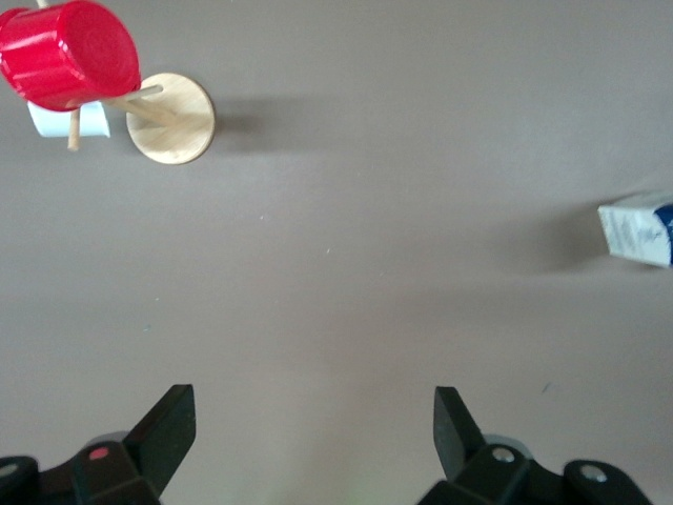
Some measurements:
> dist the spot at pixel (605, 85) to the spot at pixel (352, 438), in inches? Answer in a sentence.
The direct distance between the spot at pixel (605, 85) and the spot at pixel (352, 438) works out to 25 in.
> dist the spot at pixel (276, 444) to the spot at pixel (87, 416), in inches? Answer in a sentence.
The direct distance between the spot at pixel (276, 444) and the spot at pixel (87, 416) works out to 12 in.
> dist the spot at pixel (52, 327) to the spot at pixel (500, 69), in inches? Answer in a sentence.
The direct distance between the spot at pixel (52, 327) and the spot at pixel (500, 69) works out to 30 in.
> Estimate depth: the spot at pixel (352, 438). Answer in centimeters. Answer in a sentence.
Seen from the camera, the spot at pixel (352, 438) lies at a depth of 65 cm.
